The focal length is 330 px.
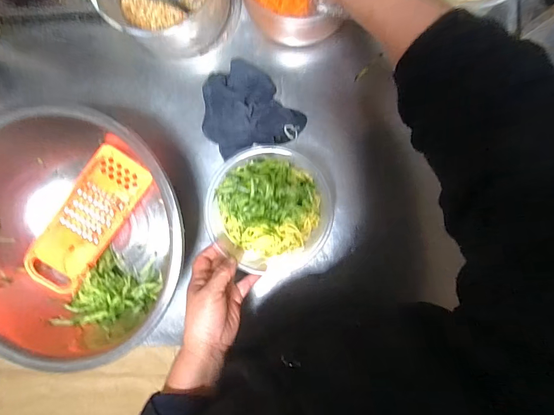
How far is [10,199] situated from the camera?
483 mm

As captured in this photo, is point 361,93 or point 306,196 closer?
point 306,196

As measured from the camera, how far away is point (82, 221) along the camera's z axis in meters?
0.486

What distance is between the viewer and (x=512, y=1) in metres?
0.461

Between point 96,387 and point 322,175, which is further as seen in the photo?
point 96,387

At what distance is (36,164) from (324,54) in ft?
1.531

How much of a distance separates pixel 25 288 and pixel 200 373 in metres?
0.343

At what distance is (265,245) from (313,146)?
0.165m

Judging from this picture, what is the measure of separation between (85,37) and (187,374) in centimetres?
52.2

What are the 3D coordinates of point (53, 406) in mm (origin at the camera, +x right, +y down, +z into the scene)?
(-993, 885, 1428)

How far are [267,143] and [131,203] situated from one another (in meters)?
0.227

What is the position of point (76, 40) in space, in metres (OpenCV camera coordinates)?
(-0.319, -0.266, 0.514)

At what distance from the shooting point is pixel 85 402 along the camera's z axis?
148.1 cm

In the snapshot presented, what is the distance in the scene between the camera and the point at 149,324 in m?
0.397

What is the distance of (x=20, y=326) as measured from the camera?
479mm

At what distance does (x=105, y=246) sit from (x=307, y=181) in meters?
0.326

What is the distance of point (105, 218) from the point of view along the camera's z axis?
490 millimetres

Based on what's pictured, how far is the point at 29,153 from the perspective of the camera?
1.566 ft

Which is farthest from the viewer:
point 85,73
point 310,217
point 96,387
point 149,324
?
point 96,387

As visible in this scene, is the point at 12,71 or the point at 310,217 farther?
the point at 12,71

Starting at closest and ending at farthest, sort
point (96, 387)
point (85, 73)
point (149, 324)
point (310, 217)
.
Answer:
point (149, 324) → point (310, 217) → point (85, 73) → point (96, 387)

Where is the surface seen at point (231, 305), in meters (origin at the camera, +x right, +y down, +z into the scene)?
(-0.057, 0.125, 0.413)

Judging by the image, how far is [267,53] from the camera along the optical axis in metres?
0.495
